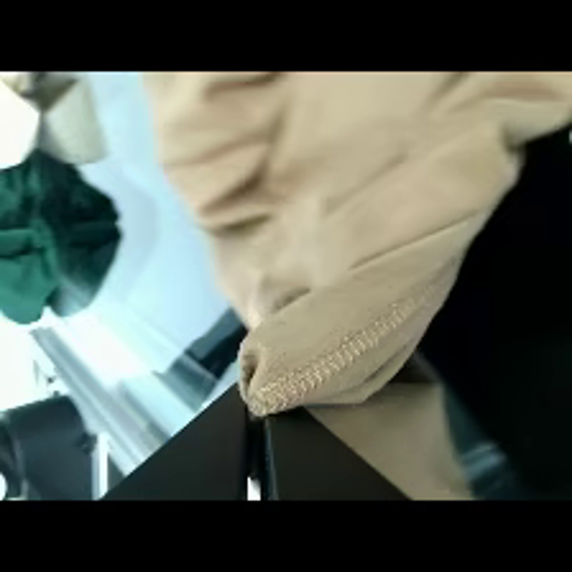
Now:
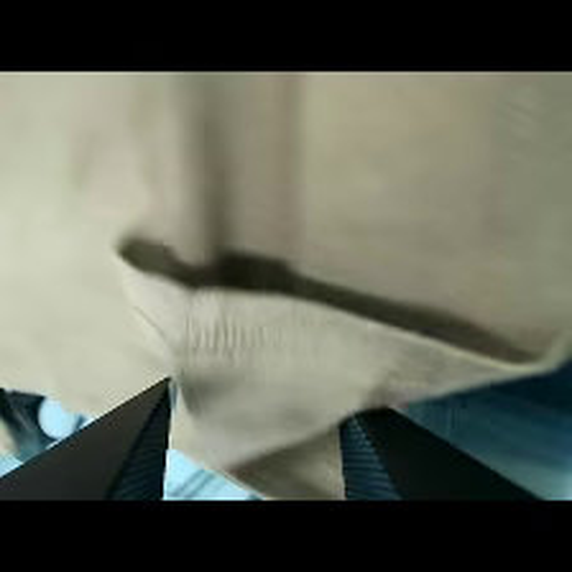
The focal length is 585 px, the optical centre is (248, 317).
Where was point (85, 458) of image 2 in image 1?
on the gripper
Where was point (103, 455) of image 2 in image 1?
on the gripper
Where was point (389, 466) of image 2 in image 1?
on the gripper
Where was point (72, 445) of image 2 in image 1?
on the gripper
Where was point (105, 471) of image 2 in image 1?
on the gripper
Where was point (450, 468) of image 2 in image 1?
on the gripper
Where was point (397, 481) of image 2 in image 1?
on the gripper
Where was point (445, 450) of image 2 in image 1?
on the gripper
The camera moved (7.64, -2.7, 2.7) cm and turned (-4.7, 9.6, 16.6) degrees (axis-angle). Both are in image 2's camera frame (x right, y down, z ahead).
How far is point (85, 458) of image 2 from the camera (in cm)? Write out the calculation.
In image 1: it moves with the camera, so can't triangulate
Depth ≈ 13.7 cm
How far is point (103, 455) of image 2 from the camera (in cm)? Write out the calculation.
In image 1: it moves with the camera, so can't triangulate
Depth ≈ 13.9 cm
